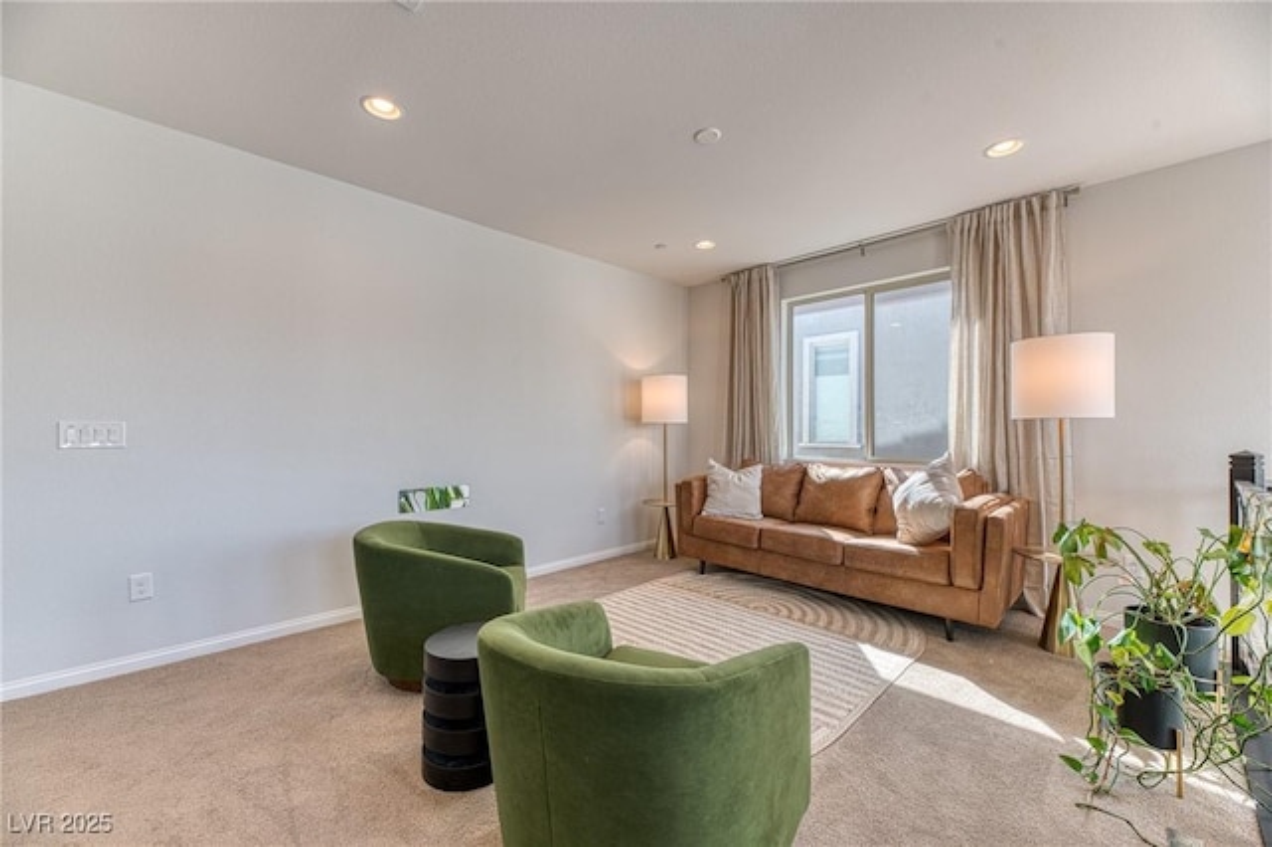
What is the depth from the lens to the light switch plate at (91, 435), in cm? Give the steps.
Edges: (56, 435), (126, 435)
Physical span across the line of sight ≈ 31.6 cm
Span in pixels = 126 − 56 = 70 px
Focal length ≈ 520 px
Depth = focal length × physical span ÷ span in pixels = 520 × 31.6 ÷ 70 = 234.7 cm
